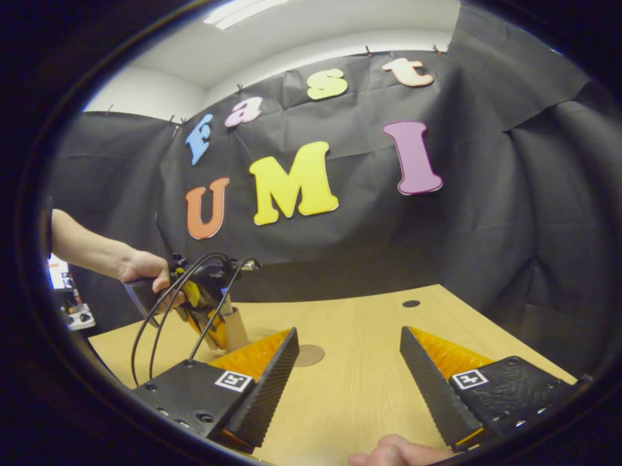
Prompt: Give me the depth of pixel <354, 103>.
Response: 0.711 m

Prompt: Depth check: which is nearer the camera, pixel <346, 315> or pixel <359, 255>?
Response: Pixel <346, 315>

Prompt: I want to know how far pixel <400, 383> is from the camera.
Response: 0.204 m

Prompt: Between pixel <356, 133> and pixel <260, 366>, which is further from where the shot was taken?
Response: Pixel <356, 133>

